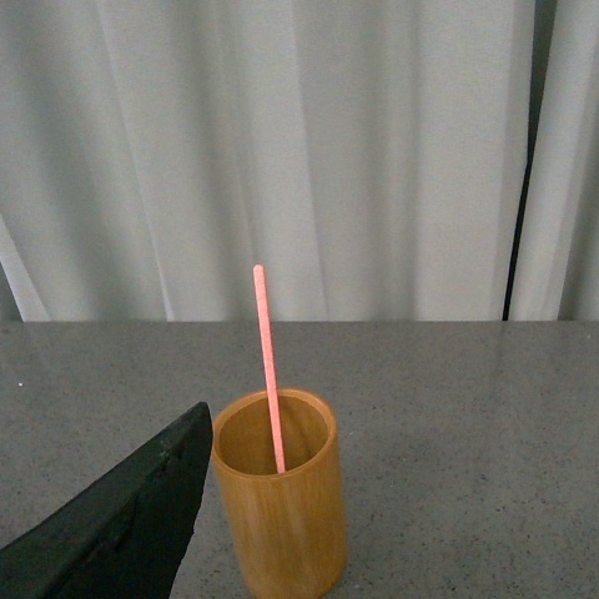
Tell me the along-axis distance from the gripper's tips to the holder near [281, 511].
11.0 centimeters.
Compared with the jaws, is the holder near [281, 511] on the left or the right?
Left.
